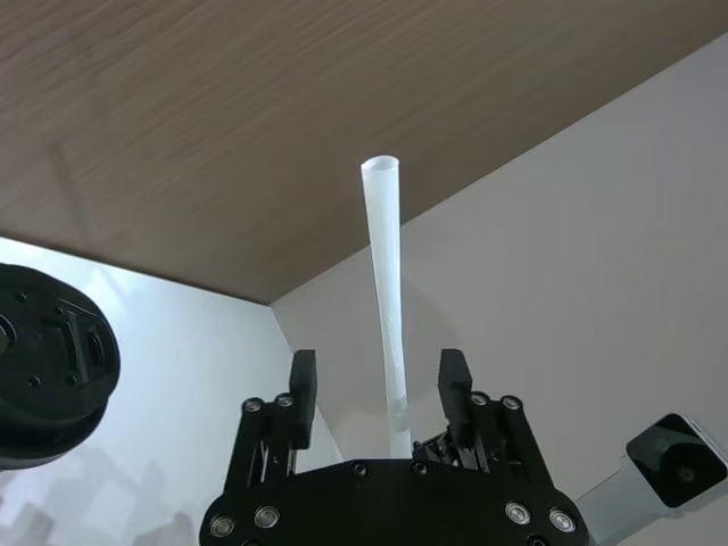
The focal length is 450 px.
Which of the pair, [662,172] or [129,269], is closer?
[129,269]

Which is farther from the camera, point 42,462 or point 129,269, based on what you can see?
point 129,269

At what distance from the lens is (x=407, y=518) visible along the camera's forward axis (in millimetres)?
119

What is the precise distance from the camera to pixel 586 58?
52.3cm

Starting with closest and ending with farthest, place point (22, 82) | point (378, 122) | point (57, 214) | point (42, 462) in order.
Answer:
1. point (42, 462)
2. point (22, 82)
3. point (57, 214)
4. point (378, 122)

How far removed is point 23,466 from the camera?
0.17m

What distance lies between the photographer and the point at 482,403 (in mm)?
158

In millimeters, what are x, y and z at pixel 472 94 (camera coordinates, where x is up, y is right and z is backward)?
(195, 119, -481)

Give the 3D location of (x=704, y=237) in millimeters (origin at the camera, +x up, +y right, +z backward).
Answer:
(51, 456, -591)

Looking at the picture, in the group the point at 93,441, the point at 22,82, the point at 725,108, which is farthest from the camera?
the point at 725,108

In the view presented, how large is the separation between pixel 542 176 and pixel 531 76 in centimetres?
20.3

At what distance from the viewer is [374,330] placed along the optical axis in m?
0.74

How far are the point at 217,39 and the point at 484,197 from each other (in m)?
0.51

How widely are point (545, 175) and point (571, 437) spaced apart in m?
0.38

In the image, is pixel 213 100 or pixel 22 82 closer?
pixel 22 82

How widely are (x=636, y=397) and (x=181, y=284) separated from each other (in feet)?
2.02

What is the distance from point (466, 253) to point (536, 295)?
0.395ft

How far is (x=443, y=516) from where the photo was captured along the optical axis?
0.12m

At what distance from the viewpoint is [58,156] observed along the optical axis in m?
0.30

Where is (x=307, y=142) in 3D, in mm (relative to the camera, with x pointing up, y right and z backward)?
(125, -52, -421)

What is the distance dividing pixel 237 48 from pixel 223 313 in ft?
1.39

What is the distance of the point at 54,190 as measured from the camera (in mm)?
321

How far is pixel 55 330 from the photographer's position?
192mm
